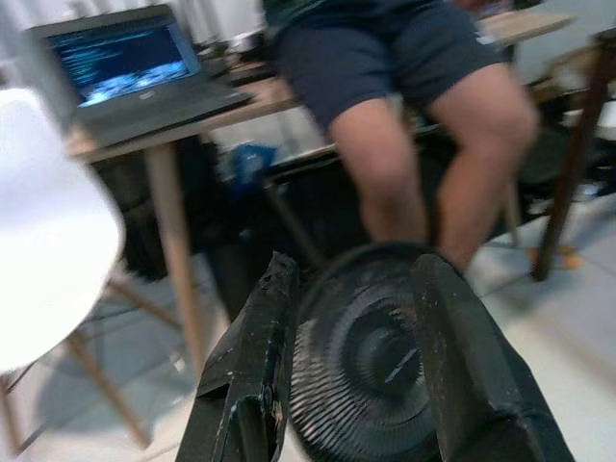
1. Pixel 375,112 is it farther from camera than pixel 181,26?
No
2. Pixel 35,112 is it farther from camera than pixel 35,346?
Yes
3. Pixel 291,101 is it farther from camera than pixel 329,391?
Yes
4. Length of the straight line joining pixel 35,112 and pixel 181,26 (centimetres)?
41.2
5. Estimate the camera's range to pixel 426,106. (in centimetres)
73.2
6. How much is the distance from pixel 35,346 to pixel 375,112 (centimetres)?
75.5
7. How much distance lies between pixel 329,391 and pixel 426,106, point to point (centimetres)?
53.0
